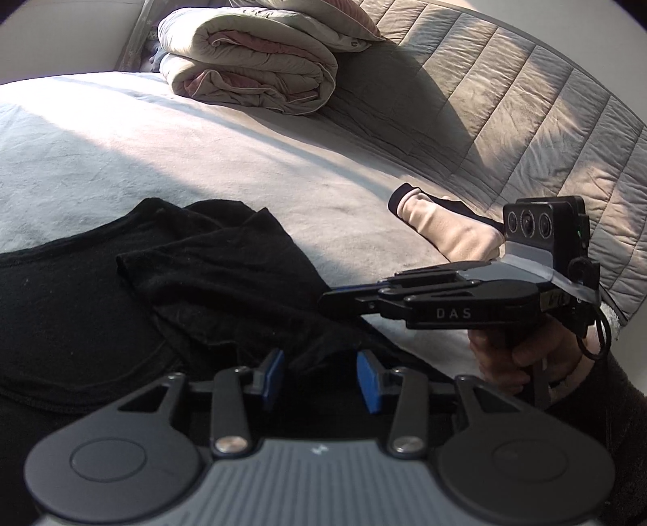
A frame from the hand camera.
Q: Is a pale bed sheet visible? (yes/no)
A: Yes.
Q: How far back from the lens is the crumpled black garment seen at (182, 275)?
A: Seen from the camera, the crumpled black garment seen at (182, 275) lies at a depth of 17 centimetres.
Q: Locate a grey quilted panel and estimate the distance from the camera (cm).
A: (526, 113), 60 centimetres
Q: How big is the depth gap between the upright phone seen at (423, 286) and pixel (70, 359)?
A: I can't find the upright phone in this picture.
